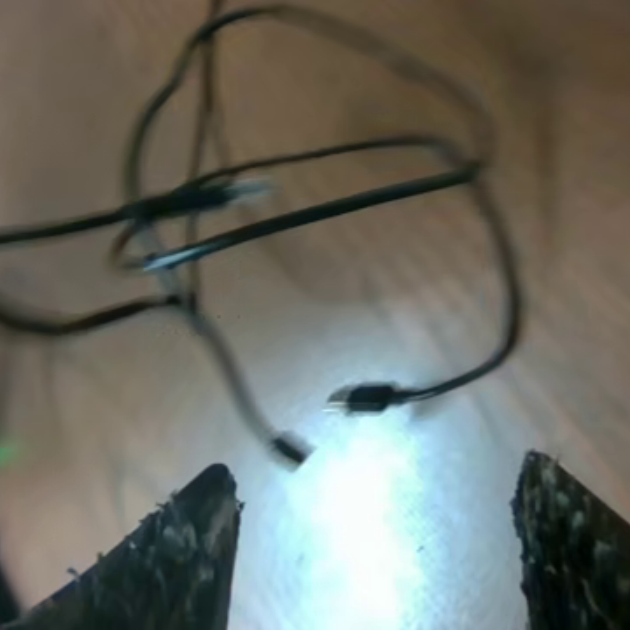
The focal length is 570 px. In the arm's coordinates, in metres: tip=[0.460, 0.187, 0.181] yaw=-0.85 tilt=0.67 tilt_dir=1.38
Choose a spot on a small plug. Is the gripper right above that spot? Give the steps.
Small plug: pixel (370, 396)
Spot straight below the gripper: (540, 419)
Offset right in the picture ≈ -0.089 m
Offset up in the picture ≈ 0.008 m
Picture right, in the arm's axes = (cos(yaw), sin(yaw)) = (cos(-0.85), sin(-0.85)) = (0.660, -0.751)
Picture up, in the arm's axes = (-sin(yaw), cos(yaw)) = (0.751, 0.660)
Move = offset right × picture right + offset up × picture up = -0.089 × (0.660, -0.751) + 0.008 × (0.751, 0.660) = (-0.053, 0.072) m
New position = tip + move = (0.460, 0.187) + (-0.053, 0.072) = (0.407, 0.259) m
Length of the move = √((-0.053)² + 0.072²) = 0.089 m
Lined up (within 0.02 m)? 0.089 ≥ 0.02, so no
